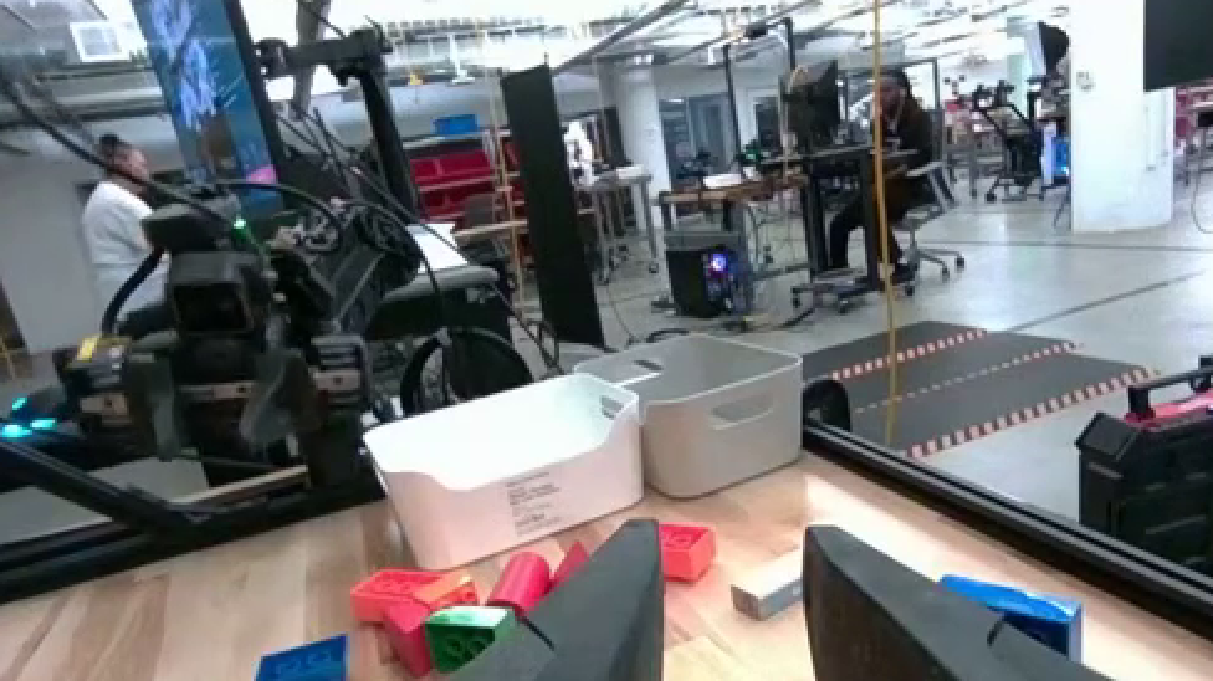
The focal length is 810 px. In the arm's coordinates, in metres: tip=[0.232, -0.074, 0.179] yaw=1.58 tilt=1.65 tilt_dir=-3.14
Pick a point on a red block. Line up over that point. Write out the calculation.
Red block: pixel (684, 538)
Spot straight below the gripper: below the image
Gap right in the image ≈ -0.021 m
Gap up in the image ≈ 0.368 m
Image right, in the arm's axes = (cos(yaw), sin(yaw)) = (cos(1.58), sin(1.58)) = (-0.009, 1.000)
Image up, in the arm's axes = (-sin(yaw), cos(yaw)) = (-1.000, -0.009)
Move = gap right * image right + gap up * image up = -0.021 * (-0.009, 1.000) + 0.368 * (-1.000, -0.009) = (-0.368, -0.024) m
Goal = tip + move = (0.232, -0.074) + (-0.368, -0.024) = (-0.136, -0.098) m
Length of the move = sqrt((-0.368)^2 + (-0.024)^2) = 0.369 m
Lined up already (within 0.02 m)? 0.369 >= 0.02, so no
